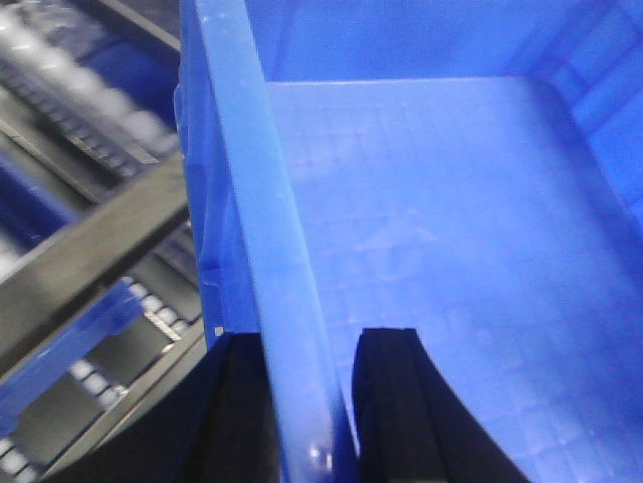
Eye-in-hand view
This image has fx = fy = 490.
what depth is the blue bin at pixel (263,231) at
10.2 cm
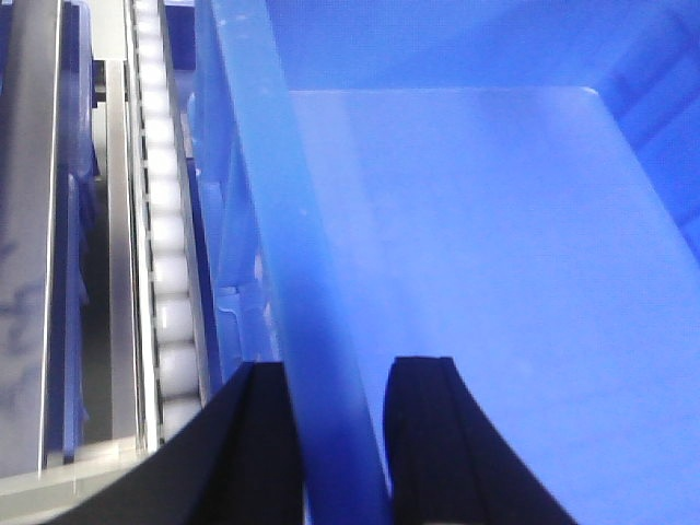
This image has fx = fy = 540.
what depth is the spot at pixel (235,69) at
12.8 cm
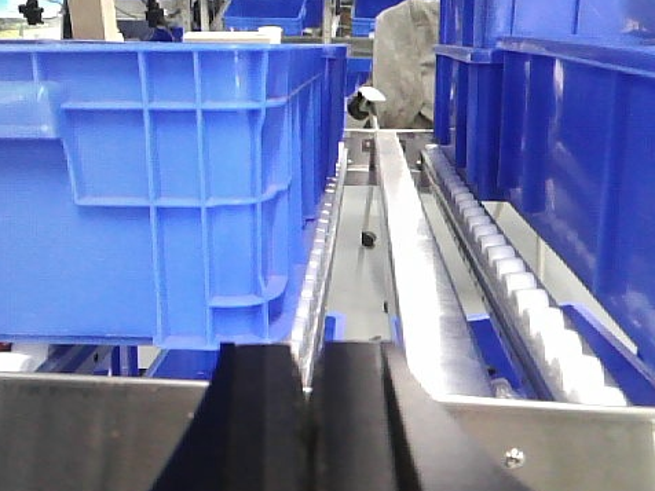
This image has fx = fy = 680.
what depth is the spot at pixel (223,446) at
8.3 cm
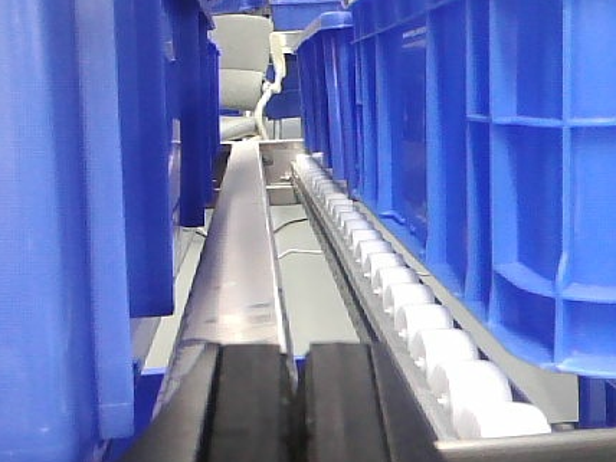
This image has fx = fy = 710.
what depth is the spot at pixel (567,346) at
23.9 cm
